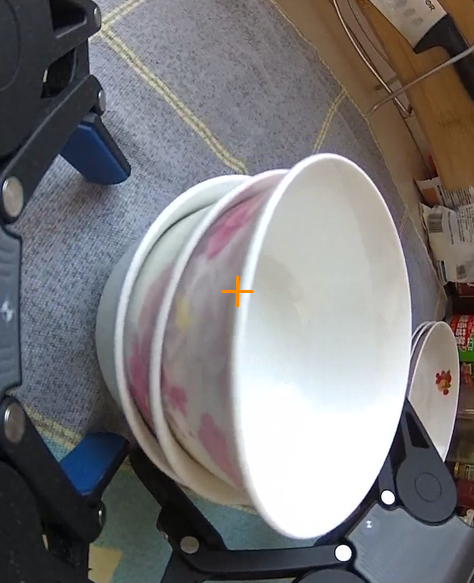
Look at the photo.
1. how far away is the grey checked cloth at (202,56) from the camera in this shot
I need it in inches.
7.3 in
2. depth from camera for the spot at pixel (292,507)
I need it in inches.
3.8 in
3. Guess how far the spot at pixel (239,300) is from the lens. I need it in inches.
2.7 in
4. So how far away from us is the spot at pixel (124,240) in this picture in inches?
6.0 in
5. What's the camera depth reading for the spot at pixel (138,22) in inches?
6.2 in
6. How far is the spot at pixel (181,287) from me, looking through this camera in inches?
3.4 in
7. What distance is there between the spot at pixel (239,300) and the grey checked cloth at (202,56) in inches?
7.0 in
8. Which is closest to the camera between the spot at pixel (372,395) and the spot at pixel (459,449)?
the spot at pixel (372,395)
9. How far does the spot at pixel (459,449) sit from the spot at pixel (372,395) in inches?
18.2 in
